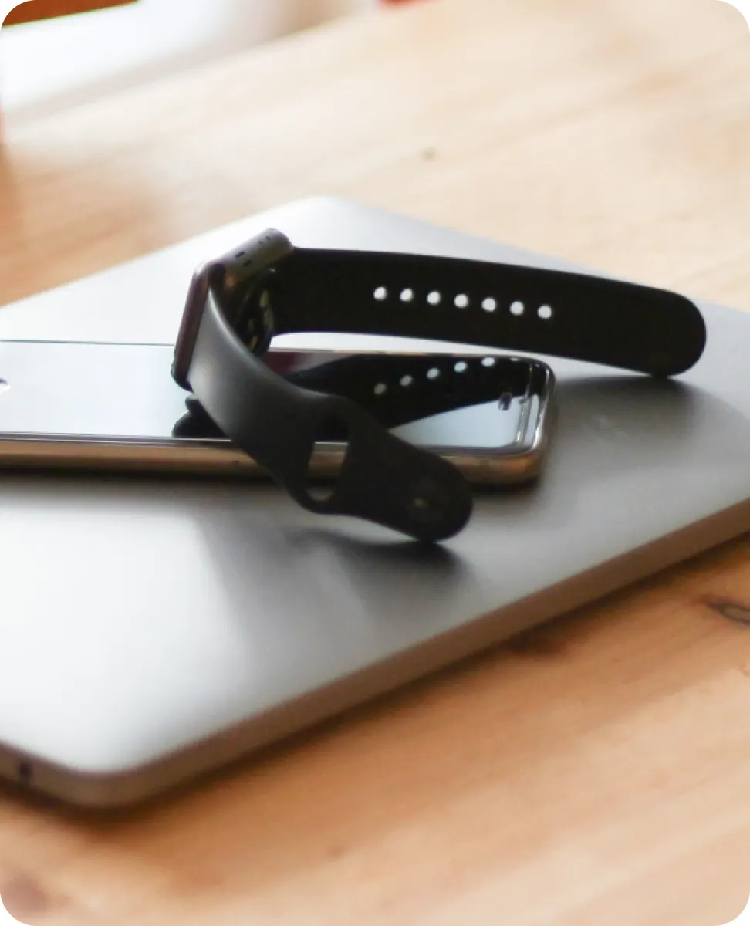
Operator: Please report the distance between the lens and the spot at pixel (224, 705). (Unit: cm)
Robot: It's roughly 41.1 cm from the lens.
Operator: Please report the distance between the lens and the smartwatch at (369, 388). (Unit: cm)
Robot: It's roughly 50.1 cm from the lens.
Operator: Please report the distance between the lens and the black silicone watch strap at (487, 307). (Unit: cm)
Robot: It's roughly 51.9 cm from the lens.
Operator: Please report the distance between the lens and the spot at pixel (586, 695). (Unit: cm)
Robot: It's roughly 42.9 cm from the lens.
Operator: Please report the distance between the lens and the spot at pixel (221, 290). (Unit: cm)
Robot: It's roughly 48.2 cm from the lens.
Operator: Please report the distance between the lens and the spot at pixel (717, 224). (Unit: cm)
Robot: It's roughly 63.7 cm from the lens.
